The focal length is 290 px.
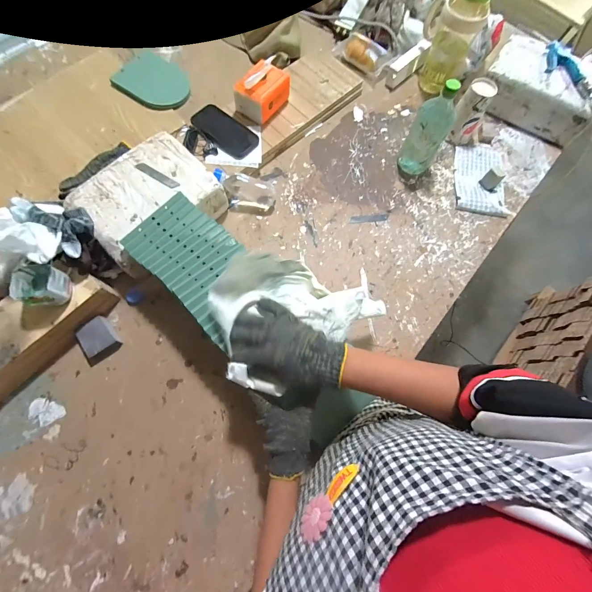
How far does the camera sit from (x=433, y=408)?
0.363 meters

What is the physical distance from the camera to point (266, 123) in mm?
738

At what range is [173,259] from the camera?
0.510 m

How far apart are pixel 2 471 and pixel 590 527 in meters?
0.797

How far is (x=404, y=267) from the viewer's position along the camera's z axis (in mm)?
664

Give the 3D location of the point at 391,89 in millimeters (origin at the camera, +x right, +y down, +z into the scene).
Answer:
(293, -635, 876)

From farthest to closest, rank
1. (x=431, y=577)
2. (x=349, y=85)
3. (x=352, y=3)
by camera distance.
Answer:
1. (x=352, y=3)
2. (x=349, y=85)
3. (x=431, y=577)

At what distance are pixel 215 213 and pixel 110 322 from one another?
1.056ft

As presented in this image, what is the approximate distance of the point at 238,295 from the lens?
45.3 cm

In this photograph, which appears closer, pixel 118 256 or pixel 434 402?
pixel 434 402

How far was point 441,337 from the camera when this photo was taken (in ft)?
4.797

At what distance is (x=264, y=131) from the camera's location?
2.409 feet

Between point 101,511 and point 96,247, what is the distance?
0.478m

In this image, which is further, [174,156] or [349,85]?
[349,85]

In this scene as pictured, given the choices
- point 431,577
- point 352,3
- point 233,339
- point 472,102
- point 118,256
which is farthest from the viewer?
point 352,3

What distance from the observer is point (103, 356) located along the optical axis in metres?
0.568

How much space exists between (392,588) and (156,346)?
0.535 m

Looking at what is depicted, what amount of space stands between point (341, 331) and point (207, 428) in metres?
0.323

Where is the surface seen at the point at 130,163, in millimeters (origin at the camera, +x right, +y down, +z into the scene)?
(-344, -276, 594)

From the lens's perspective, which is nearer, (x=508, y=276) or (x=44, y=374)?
(x=44, y=374)

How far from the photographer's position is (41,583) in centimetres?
47.1

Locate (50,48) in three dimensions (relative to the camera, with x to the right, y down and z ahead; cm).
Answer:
(-66.2, -66.6, 76.9)

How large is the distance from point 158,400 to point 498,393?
55.2 cm
